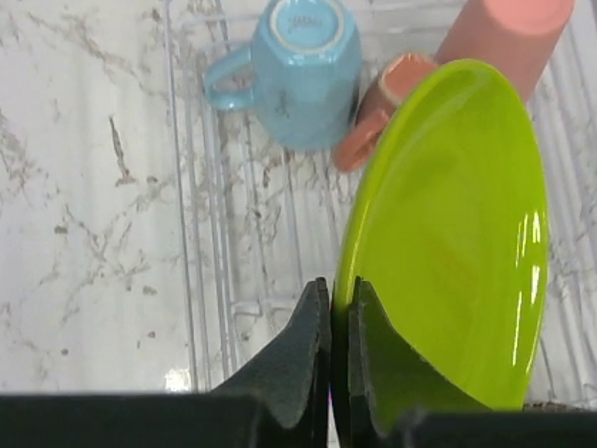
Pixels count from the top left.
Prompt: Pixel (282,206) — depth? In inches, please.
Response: 18.1 in

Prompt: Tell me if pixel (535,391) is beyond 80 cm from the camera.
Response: No

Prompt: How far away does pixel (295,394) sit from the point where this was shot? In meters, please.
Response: 0.077 m

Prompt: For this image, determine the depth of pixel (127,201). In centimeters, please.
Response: 46.0 cm

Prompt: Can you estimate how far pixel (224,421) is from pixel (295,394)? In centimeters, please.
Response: 4.4 cm

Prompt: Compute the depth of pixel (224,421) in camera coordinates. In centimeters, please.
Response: 3.4 cm

